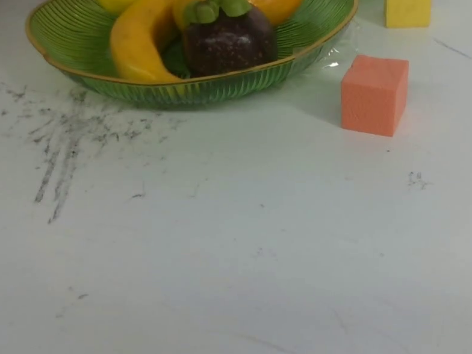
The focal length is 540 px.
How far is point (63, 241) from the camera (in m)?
0.295
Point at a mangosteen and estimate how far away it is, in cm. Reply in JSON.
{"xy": [229, 34], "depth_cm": 34.4}
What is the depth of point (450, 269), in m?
0.268
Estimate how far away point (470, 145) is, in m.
0.336
